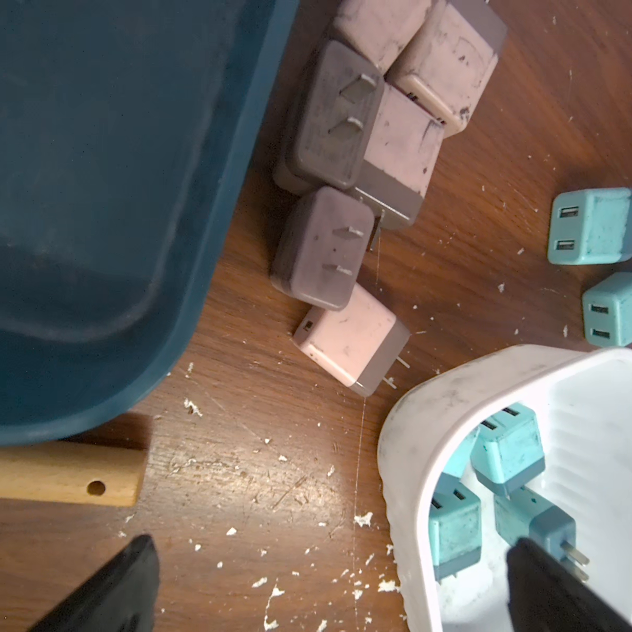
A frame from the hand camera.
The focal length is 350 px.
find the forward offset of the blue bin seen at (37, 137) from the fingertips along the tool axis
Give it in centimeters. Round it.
9 centimeters.

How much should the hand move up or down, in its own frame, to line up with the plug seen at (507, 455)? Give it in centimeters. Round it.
Down: 8 centimeters.

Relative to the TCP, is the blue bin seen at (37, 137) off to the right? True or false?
False.

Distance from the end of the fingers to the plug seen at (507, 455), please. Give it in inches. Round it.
7 inches.

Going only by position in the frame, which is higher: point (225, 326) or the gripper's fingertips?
Point (225, 326).

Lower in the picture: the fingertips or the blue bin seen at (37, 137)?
The fingertips.

